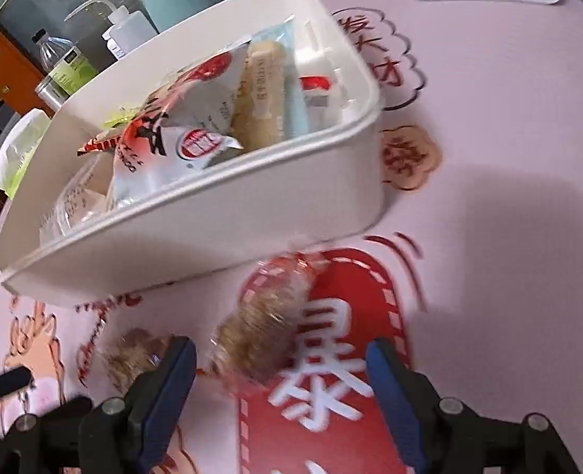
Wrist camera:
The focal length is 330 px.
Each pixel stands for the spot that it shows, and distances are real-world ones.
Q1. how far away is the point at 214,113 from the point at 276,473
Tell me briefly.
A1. Around 18.4 cm.

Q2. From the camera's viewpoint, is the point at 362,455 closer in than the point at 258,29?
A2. yes

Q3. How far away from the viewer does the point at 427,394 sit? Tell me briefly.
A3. Estimated at 8.0 cm.

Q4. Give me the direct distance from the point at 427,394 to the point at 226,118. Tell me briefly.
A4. Just about 15.6 cm.

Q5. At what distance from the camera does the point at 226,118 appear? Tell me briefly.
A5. Roughly 16.3 cm from the viewpoint.

